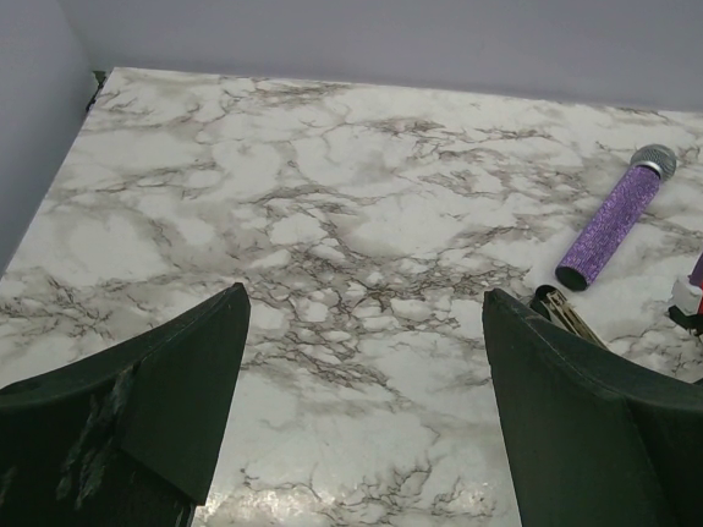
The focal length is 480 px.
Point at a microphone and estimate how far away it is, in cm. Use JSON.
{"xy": [654, 163], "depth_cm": 55.5}
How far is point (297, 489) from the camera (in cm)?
36.3
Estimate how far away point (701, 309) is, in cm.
30.0
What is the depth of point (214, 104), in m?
0.605
